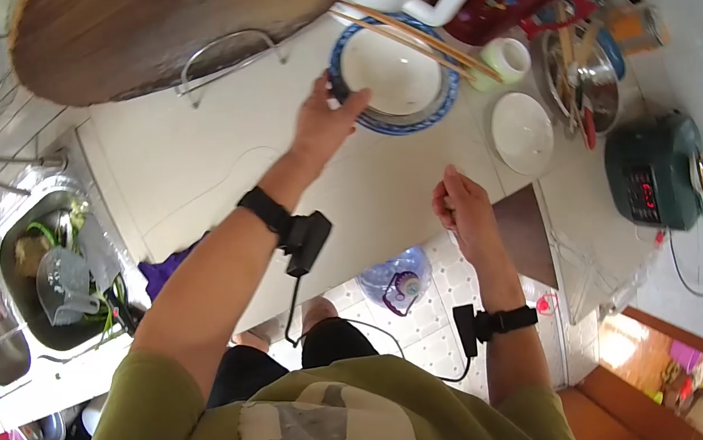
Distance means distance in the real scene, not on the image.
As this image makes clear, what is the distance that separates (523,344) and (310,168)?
1.088ft

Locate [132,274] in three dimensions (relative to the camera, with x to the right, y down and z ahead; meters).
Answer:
(-0.381, 0.091, 0.514)

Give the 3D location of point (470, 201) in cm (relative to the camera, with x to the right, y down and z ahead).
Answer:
(15.6, -2.5, 43.9)

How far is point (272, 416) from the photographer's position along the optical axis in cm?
24.5

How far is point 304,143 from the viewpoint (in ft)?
1.218

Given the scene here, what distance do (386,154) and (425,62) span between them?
16.3 centimetres

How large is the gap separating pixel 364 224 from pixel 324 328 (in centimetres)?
30.5

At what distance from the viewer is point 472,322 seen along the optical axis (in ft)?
1.372

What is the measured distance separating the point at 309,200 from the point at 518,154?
369 millimetres

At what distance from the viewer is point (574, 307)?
65.7 centimetres

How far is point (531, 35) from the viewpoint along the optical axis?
1.476 feet

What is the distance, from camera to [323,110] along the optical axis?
1.286 ft

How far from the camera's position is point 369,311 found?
4.622ft

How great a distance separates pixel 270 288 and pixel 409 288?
1.761ft

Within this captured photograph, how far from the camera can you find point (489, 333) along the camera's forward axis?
1.332 feet

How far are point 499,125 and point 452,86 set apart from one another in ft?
0.370

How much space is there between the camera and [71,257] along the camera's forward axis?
1.767ft

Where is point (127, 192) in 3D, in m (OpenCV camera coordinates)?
(-0.372, -0.051, 0.492)
